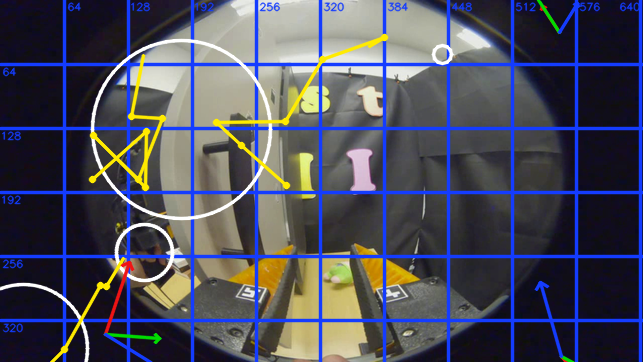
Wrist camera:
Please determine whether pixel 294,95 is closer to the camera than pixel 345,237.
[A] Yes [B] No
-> [A]
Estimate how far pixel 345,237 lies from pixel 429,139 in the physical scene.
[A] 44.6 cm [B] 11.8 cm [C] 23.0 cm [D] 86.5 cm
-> [D]
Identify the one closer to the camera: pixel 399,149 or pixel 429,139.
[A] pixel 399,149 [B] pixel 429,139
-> [B]
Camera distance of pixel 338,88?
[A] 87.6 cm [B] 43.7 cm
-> [A]
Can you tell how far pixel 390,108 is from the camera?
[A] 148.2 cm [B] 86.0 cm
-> [B]
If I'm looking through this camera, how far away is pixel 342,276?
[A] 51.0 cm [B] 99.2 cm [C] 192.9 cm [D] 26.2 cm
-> [A]
